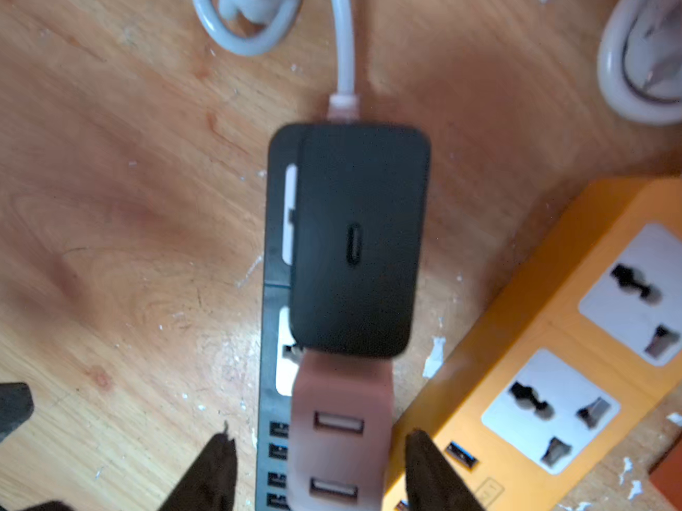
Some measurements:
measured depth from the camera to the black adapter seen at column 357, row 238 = 10.5 cm
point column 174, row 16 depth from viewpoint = 14.8 cm
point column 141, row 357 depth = 17.7 cm
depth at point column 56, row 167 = 16.5 cm
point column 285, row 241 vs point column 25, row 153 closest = point column 285, row 241
